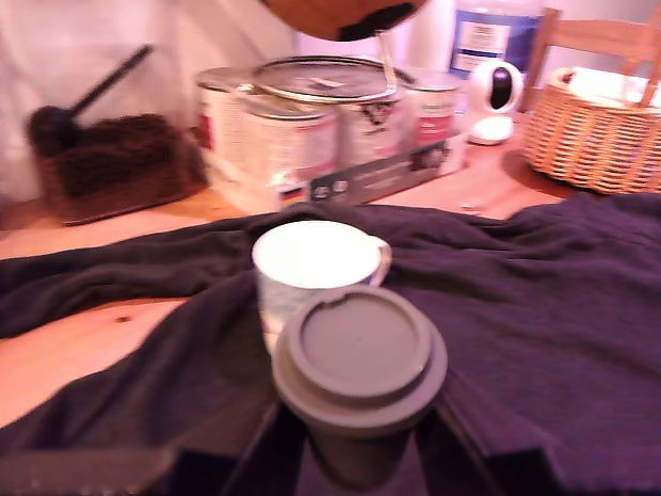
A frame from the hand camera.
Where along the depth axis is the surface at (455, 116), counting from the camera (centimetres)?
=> 60.2 centimetres
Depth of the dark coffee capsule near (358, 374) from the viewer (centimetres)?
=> 8.1 centimetres
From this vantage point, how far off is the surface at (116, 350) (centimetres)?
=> 35.3 centimetres
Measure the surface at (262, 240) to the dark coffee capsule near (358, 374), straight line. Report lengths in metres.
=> 0.261 metres
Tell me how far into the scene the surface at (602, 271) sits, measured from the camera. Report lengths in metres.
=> 0.404 metres
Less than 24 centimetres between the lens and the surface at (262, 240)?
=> no
